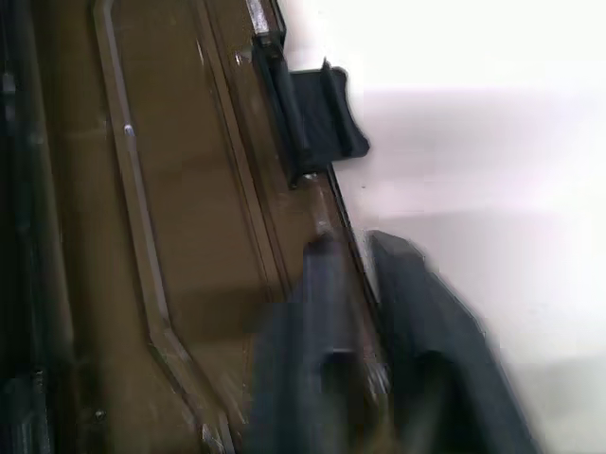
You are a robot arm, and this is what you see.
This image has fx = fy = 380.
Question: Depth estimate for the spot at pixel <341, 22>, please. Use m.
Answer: 0.133

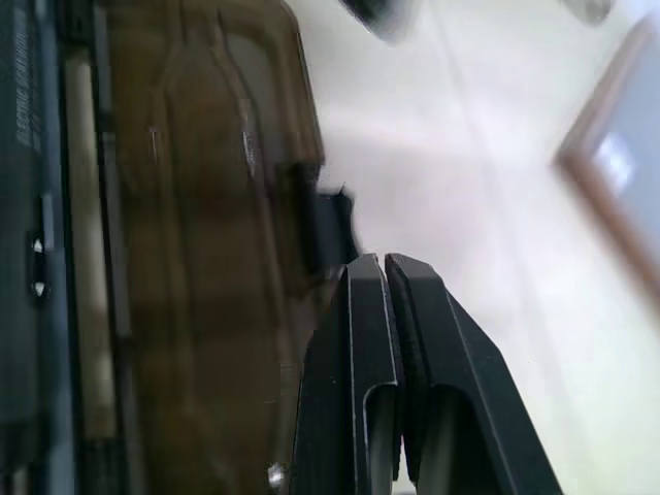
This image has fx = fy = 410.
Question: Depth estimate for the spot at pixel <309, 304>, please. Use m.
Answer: 0.141

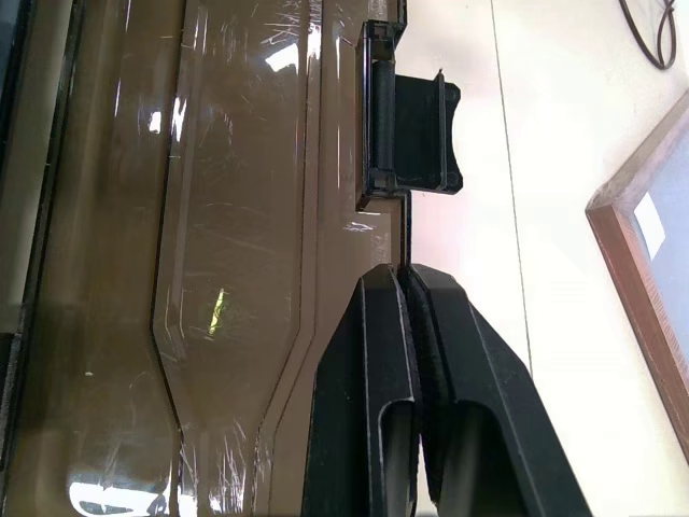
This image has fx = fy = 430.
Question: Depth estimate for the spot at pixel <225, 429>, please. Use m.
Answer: 0.109

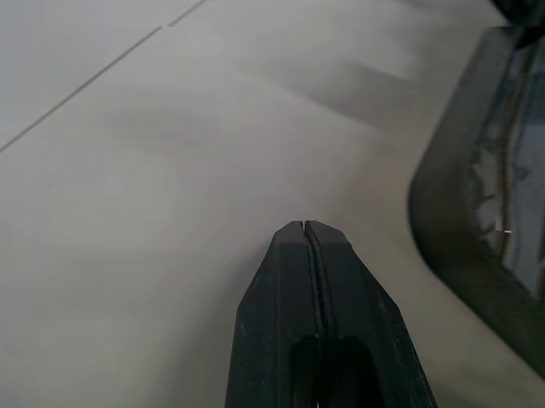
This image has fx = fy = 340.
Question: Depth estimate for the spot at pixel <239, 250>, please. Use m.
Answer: 0.103

